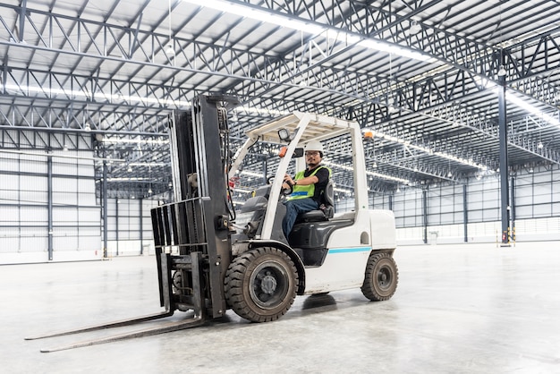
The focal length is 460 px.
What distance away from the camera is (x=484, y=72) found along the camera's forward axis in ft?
74.5

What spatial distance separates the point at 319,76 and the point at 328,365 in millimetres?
22382

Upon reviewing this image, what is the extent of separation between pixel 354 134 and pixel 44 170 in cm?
3451

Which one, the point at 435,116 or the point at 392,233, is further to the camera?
the point at 435,116

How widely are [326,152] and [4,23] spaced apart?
2686 cm

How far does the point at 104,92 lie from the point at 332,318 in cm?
2218

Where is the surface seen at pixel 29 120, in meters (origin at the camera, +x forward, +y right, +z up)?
(32.16, -17.45, 4.63)

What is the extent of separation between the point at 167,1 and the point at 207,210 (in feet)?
45.2

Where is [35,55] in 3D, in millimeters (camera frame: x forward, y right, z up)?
(20578, -10887, 5832)

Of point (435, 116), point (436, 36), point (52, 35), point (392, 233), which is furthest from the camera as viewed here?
point (435, 116)

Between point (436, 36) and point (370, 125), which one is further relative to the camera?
point (370, 125)

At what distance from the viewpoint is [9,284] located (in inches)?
508

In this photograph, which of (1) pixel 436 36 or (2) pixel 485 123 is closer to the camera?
(1) pixel 436 36

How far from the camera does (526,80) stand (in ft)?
86.9

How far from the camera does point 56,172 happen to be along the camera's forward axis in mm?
35844

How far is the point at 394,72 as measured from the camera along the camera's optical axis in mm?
24969

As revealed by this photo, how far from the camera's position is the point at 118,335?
175 inches

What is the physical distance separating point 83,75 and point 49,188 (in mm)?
15841

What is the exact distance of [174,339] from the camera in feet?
14.6

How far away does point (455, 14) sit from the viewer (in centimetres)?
1883

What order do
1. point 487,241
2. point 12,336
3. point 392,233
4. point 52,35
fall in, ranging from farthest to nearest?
point 487,241 → point 52,35 → point 392,233 → point 12,336

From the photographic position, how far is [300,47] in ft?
68.5

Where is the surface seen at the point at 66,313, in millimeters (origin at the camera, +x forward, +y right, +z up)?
(6668, -3076, -1825)
